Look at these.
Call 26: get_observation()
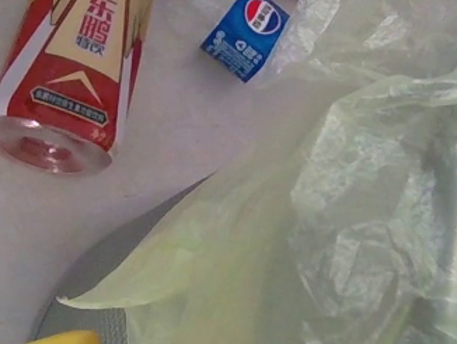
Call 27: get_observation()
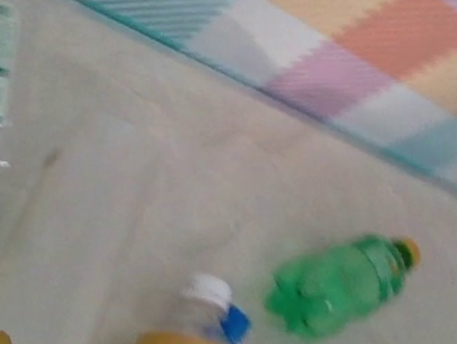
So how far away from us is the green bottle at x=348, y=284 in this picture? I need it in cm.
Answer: Seen from the camera, the green bottle at x=348, y=284 lies at a depth of 40.6cm.
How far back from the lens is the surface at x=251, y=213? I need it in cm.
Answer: The camera's distance to the surface at x=251, y=213 comes out to 44.3cm.
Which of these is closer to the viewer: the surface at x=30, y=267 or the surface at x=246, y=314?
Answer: Checking the surface at x=30, y=267 against the surface at x=246, y=314, the one with less depth is the surface at x=30, y=267.
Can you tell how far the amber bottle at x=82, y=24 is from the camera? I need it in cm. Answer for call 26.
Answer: Relative to the camera, the amber bottle at x=82, y=24 sits at a depth of 28.5cm.
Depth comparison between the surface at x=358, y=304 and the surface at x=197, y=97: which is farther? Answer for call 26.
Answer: Comparing the surface at x=358, y=304 with the surface at x=197, y=97, the object at greater depth is the surface at x=197, y=97.
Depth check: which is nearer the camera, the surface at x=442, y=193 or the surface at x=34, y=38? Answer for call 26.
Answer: In the comparison between the surface at x=442, y=193 and the surface at x=34, y=38, the closer to the camera is the surface at x=442, y=193.
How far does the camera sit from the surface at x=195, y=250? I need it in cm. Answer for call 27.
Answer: The range from the camera to the surface at x=195, y=250 is 40.0cm.
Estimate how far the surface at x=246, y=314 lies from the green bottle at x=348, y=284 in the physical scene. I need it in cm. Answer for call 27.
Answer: The real-world distance between the green bottle at x=348, y=284 and the surface at x=246, y=314 is approximately 7.9cm.
